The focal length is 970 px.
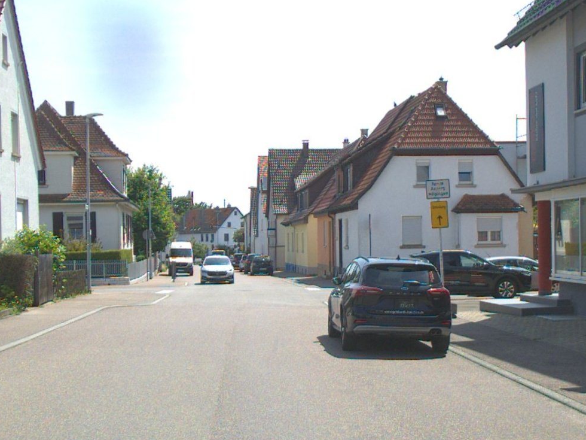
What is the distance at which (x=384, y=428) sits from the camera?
8.78m

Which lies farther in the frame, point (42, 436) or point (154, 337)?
point (154, 337)

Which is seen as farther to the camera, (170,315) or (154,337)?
(170,315)

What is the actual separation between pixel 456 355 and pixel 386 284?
1612mm

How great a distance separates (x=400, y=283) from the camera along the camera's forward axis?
50.2 feet

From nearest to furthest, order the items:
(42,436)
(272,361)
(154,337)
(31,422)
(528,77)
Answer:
(42,436)
(31,422)
(272,361)
(154,337)
(528,77)

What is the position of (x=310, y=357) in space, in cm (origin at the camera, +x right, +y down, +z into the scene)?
(27, 201, 1472)

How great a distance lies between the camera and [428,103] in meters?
48.4

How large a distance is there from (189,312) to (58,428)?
17.6 metres

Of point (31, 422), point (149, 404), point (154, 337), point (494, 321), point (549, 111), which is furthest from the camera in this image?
point (549, 111)

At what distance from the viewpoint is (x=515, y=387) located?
38.0 feet

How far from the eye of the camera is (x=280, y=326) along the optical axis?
21.1 metres

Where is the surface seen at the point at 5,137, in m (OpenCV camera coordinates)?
(-9.16, -2.49, 31.03)

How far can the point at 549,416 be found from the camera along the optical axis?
9383 millimetres

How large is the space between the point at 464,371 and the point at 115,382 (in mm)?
4739

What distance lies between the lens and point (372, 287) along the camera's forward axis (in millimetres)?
15430

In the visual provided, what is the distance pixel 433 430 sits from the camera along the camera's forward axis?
28.7ft

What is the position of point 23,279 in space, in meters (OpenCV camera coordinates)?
(-6.83, 1.44, 24.56)

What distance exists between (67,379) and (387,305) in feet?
22.8

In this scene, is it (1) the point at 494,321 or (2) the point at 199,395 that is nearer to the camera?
(2) the point at 199,395

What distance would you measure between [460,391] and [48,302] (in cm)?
1908

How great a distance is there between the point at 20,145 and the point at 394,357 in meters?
21.5

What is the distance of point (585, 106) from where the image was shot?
21.8 metres
